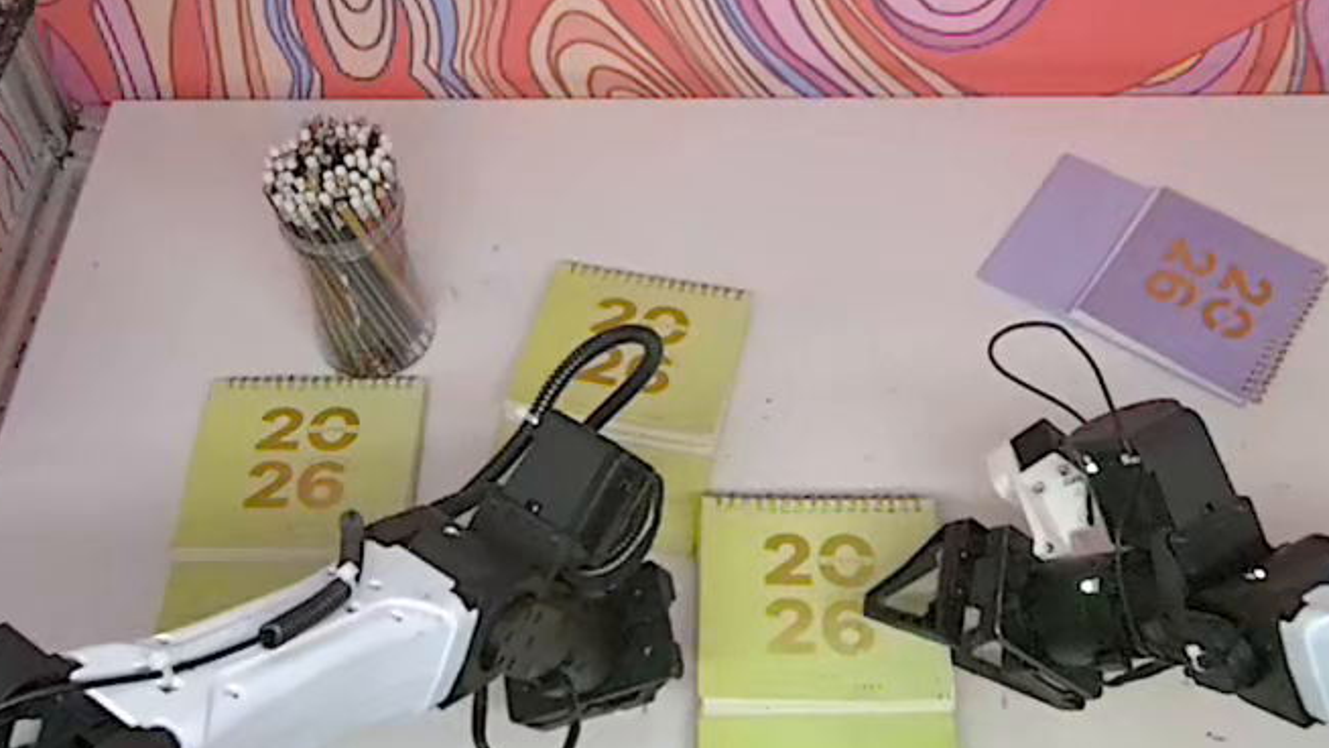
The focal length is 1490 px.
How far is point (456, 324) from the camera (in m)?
1.093
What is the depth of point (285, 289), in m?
1.005
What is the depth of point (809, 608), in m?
0.908
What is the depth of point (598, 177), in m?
1.247
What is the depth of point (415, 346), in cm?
106.5
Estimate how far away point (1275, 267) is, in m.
1.113
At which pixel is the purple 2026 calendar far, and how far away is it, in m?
(1159, 271), 1.108 m
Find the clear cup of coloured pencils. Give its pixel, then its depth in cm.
(336, 185), 92.7 cm
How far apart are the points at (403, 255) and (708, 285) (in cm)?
22.7
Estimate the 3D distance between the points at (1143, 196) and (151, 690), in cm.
86.7
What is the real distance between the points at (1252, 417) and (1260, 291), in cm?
10.6
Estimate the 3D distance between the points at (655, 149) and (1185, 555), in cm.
64.8
